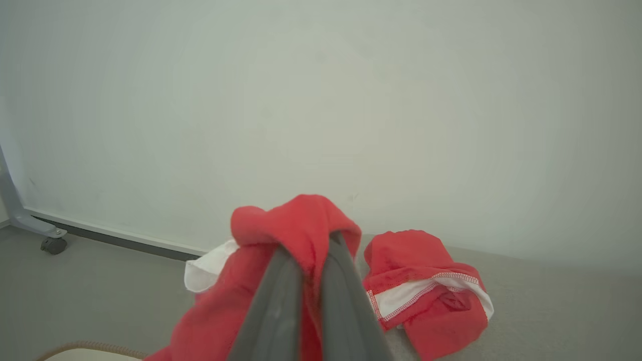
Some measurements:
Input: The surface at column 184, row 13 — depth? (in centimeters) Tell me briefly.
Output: It's about 52.3 centimeters away.
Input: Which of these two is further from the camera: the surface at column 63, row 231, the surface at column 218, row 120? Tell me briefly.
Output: It's the surface at column 63, row 231.
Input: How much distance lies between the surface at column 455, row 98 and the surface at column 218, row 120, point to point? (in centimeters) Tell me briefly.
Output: I'd say 54.8 centimeters.
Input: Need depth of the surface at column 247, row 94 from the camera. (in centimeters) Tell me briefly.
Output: Close to 57.5 centimeters.
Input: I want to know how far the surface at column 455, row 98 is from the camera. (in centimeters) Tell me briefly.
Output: Close to 51.9 centimeters.
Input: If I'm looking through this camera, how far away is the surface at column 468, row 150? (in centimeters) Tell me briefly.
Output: Estimated at 55.8 centimeters.
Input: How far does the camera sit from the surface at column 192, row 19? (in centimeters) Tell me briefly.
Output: Somewhere near 52.6 centimeters.
